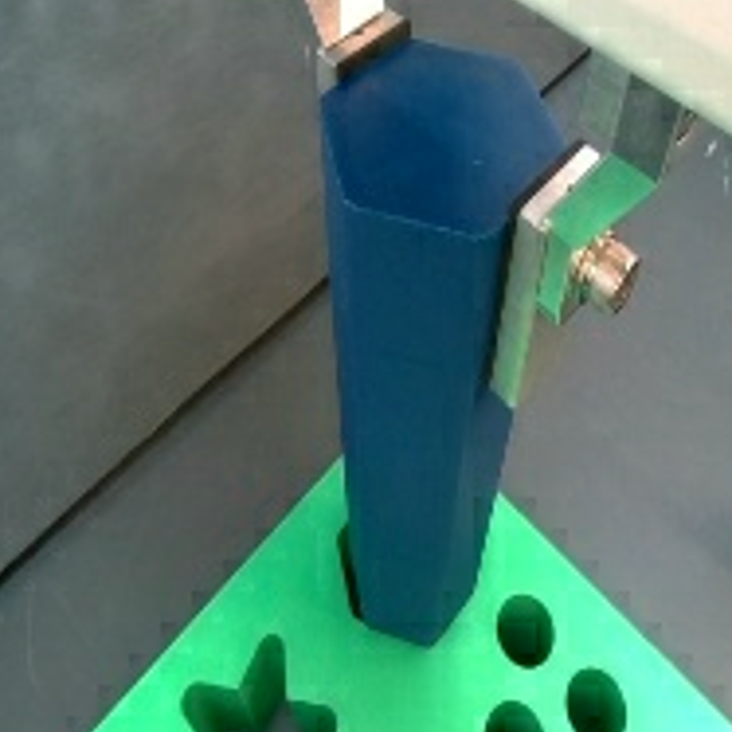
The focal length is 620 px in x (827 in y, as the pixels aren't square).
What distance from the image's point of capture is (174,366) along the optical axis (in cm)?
34.2

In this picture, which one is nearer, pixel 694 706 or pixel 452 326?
pixel 452 326

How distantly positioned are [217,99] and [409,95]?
247mm

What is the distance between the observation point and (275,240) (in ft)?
1.224

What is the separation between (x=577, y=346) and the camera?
14.19 inches

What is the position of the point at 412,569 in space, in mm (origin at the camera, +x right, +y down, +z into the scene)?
(14, 46, 183)

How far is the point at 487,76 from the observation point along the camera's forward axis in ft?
0.455

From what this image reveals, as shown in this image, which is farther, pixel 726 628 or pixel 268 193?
pixel 268 193

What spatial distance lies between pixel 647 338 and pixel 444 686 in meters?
0.224

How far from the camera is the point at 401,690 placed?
22.0 cm

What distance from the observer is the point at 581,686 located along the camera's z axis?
0.227 meters

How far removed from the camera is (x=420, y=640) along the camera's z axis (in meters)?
0.224

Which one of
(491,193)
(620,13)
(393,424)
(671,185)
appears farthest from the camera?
(671,185)

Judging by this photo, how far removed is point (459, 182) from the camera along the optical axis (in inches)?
4.59

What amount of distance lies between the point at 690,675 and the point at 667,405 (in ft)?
0.386

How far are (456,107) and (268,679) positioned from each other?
18.7 cm

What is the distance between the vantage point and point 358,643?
230 millimetres

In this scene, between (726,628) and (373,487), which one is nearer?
(373,487)

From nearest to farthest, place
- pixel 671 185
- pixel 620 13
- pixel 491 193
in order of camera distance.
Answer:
pixel 620 13, pixel 491 193, pixel 671 185

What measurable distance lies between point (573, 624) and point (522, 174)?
0.158m

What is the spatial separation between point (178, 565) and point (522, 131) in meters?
0.243

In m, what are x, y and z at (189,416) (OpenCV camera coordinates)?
(-0.098, 0.022, 0.349)

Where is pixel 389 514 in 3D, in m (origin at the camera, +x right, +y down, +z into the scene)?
(0.007, 0.031, 0.168)
